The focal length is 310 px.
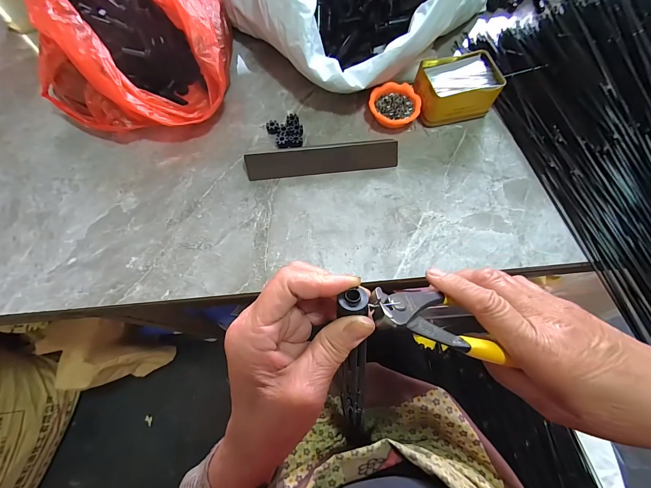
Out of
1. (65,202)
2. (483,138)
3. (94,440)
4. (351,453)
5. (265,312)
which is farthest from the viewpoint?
(94,440)

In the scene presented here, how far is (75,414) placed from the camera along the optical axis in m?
1.050

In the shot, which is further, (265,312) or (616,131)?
(616,131)

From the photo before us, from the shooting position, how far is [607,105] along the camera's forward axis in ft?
1.459

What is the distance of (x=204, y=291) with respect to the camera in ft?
1.241

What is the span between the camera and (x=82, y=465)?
1.050 m

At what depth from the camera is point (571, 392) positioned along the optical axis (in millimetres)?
172

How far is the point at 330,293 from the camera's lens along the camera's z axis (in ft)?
0.609

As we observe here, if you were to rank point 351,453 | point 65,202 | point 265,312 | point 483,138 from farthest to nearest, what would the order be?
point 483,138, point 65,202, point 351,453, point 265,312

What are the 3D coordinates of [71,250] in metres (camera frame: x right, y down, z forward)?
(-0.331, 0.008, 0.399)

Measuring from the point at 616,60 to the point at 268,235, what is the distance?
0.569 meters

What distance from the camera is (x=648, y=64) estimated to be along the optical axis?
0.436m

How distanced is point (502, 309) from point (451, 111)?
0.374 meters

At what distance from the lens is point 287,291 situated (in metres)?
0.179

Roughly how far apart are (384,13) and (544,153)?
1.082 ft

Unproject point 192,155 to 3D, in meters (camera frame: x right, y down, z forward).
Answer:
(-0.198, -0.133, 0.455)

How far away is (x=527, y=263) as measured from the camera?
404 mm

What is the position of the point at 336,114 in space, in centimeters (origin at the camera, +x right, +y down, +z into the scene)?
(1.8, -20.8, 49.1)

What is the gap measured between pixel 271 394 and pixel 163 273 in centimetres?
28.1

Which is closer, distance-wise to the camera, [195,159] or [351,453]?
[351,453]

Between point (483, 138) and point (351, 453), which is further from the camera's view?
point (483, 138)

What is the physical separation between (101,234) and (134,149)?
0.447 ft

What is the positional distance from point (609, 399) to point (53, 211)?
59.9 cm
